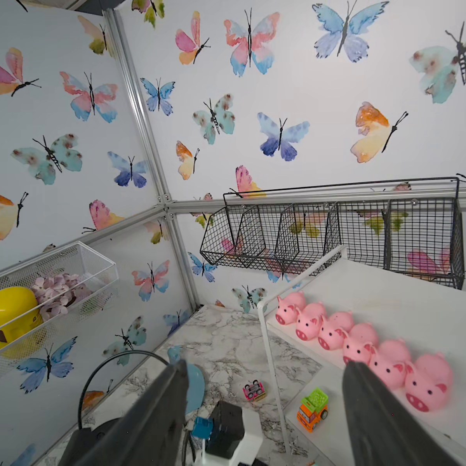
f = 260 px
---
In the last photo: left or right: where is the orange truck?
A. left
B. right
B
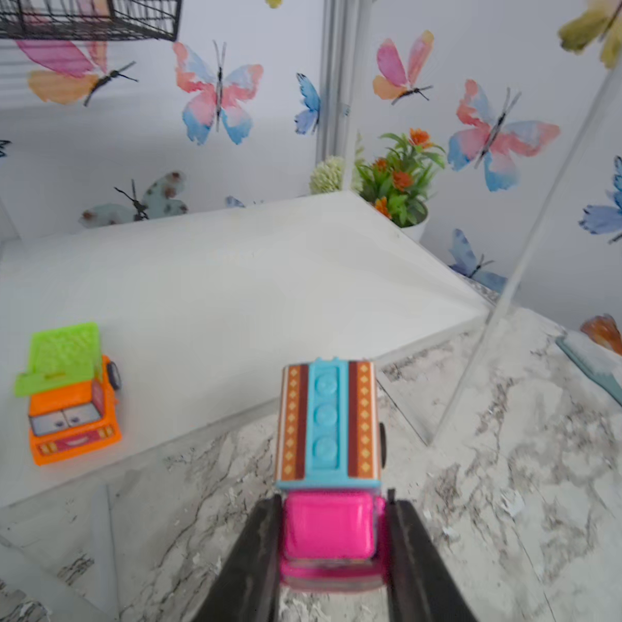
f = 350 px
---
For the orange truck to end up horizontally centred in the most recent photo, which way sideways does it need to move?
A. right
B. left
A
